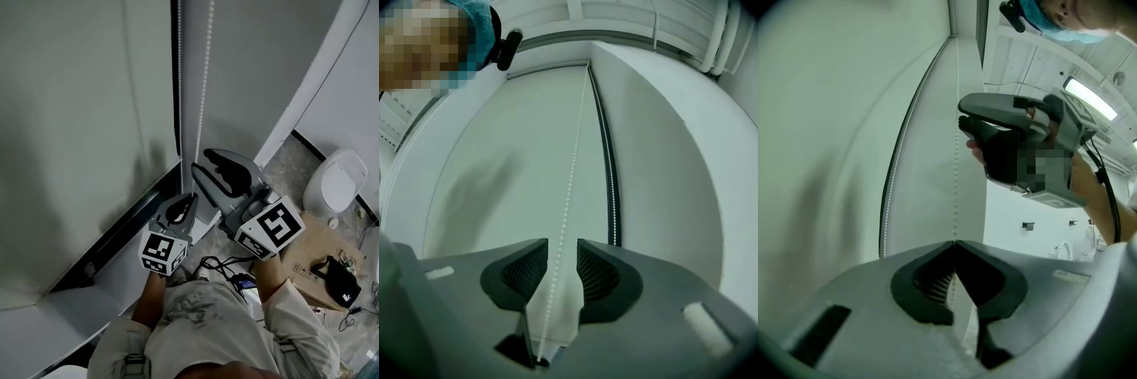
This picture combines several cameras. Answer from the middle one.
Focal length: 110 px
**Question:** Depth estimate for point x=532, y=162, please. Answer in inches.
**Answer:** Looks like 12.3 in.

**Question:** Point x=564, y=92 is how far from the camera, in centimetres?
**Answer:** I'd estimate 44.9 cm.

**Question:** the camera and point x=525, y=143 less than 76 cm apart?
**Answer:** yep

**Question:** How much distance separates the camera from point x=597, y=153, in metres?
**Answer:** About 0.304 m from the camera.

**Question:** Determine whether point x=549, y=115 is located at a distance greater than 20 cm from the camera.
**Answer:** yep

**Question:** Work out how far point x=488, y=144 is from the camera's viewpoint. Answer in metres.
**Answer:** Looks like 0.372 m.

